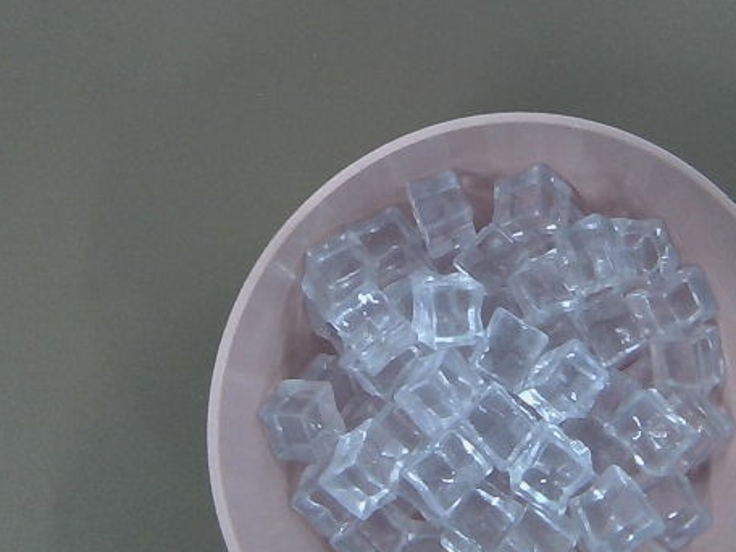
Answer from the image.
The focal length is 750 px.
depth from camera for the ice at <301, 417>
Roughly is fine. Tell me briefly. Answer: The estimated depth of the ice at <301, 417> from the camera is 0.27 metres.
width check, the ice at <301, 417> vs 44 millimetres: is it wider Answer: No.
